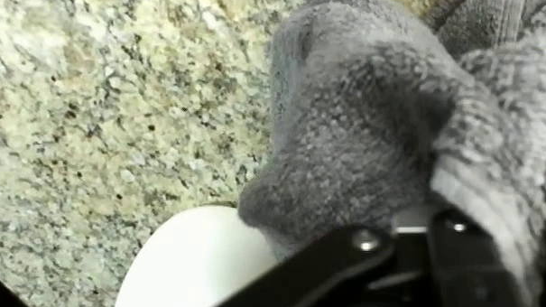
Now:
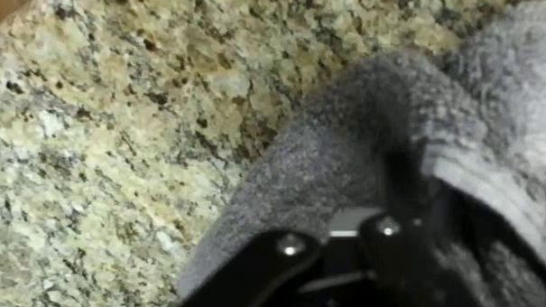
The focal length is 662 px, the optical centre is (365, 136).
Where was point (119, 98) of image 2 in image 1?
out of view
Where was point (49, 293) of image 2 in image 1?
[110, 79]
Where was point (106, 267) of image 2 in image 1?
[159, 50]
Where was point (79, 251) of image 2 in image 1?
[136, 37]
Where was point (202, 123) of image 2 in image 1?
out of view
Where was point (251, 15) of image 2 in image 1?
out of view
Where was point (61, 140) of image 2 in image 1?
out of view
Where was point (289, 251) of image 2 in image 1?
on the gripper
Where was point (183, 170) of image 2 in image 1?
out of view
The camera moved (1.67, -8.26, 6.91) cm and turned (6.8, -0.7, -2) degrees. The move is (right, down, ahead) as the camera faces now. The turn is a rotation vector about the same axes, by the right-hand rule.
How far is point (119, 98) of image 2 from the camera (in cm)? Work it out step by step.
Same point in image 1: out of view, so can't triangulate
Estimated depth ≈ 32.5 cm
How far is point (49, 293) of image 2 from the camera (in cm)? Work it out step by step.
Same point in image 1: (110, 79)
Lens distortion: small
With the camera's turn undone = (110, 79) rotated by (-6.8, 0.7, 2) degrees = (121, 149)
Parallax in y = 149 - 293 = -144 px
Pixels from centre = 149 - 136 = 13 px
Depth = (focal length * move down - pixels from centre * move ahead) / parallax = (662 * (-8.26) - 13 * 6.91) / (-144) = (-5468.12 - 89.83) / (-144) = -5557.95 / (-144) = 38.6 cm
